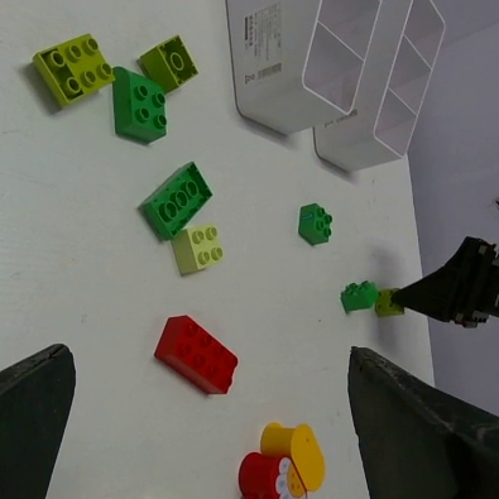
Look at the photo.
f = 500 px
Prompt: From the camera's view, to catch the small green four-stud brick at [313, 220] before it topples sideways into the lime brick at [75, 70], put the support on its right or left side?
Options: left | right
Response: left

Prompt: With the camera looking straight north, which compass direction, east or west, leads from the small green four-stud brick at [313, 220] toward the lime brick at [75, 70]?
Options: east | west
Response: west

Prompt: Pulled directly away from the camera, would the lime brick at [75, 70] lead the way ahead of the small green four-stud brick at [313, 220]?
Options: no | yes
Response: no

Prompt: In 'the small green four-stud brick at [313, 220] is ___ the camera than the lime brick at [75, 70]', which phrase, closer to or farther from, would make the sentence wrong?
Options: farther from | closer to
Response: closer to

